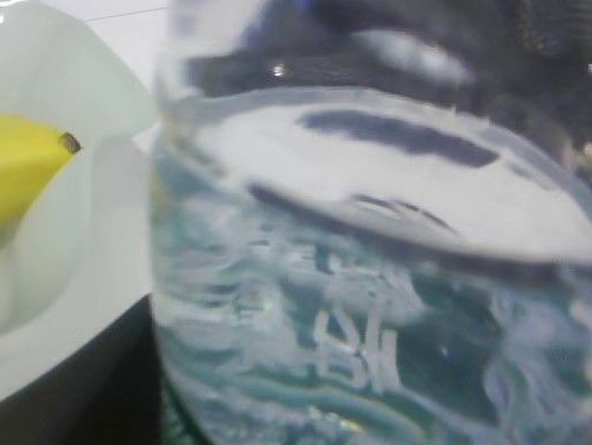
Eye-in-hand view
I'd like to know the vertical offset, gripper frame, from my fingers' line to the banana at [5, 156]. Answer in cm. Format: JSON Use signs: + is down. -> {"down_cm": -2.3}
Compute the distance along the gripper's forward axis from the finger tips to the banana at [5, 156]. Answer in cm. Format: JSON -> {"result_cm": 4.8}
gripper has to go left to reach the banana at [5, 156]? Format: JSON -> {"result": true}
